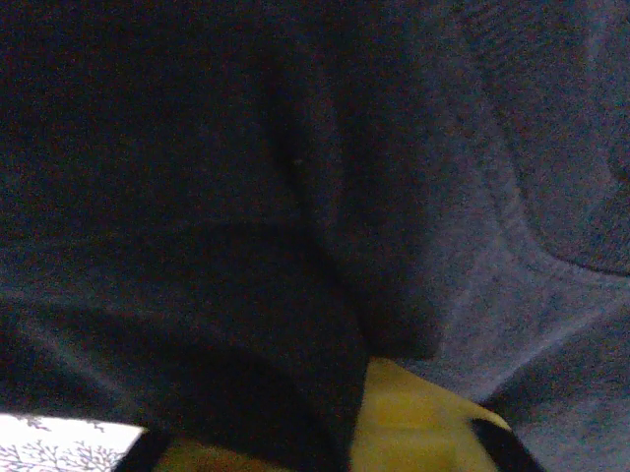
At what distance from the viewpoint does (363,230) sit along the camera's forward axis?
3.17 inches

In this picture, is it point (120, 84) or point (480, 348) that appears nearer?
point (120, 84)

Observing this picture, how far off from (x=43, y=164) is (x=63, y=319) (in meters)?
0.031

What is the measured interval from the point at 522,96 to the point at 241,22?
57 mm

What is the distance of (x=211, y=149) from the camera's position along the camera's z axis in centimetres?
7.2

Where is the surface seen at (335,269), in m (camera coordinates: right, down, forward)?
(0.004, 0.007, 0.081)

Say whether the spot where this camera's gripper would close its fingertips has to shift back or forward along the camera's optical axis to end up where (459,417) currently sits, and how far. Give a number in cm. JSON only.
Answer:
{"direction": "back", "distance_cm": 3.0}

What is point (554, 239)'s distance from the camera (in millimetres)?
90

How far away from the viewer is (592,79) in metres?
0.078

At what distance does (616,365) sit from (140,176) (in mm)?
135

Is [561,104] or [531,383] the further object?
[531,383]

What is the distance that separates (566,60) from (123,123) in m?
0.086

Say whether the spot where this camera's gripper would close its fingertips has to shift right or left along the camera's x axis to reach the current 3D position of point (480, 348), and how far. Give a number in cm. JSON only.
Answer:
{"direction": "right", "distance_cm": 4.1}

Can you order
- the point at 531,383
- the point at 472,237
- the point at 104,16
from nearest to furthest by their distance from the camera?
1. the point at 104,16
2. the point at 472,237
3. the point at 531,383

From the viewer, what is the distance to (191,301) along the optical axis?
2.91 inches

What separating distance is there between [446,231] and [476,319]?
0.089ft

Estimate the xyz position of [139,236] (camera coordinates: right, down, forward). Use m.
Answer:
(-0.035, 0.000, 0.075)

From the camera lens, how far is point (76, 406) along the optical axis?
0.303 ft

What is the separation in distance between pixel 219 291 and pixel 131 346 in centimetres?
2.3

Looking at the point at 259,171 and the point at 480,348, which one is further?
the point at 480,348

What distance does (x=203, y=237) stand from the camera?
0.075 meters

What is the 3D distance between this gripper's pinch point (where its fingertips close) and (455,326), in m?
0.034

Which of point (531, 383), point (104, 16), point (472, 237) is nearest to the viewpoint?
point (104, 16)

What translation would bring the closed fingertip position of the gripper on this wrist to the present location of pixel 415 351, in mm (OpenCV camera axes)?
(22, -6, 1)

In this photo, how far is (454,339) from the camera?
9.6cm

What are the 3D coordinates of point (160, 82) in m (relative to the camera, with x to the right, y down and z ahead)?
(-0.028, -0.028, 0.068)

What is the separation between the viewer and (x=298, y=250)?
78 mm
